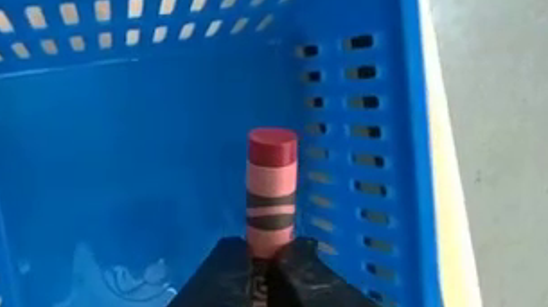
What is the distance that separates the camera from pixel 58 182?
0.159 meters

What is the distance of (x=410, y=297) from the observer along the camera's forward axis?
0.136 meters

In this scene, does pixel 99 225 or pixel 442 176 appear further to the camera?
pixel 442 176

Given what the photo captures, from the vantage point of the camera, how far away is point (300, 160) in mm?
177

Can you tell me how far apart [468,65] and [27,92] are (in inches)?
41.95

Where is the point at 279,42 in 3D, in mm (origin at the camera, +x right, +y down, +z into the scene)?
(1, -32, 170)

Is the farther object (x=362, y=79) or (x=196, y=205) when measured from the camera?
(x=196, y=205)

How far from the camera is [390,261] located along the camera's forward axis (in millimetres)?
141

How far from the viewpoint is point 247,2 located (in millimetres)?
136

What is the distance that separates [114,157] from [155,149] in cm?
1.2

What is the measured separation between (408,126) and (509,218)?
3.762 ft

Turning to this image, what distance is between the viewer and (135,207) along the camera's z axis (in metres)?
0.166

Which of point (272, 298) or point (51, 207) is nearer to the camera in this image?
point (272, 298)

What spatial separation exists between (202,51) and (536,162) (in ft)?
3.779

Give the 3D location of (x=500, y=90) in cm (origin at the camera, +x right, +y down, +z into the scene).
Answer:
(42.2, -11.7, 114.7)

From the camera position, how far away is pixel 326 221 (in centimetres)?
16.8

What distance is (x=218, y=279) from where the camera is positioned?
0.279 ft
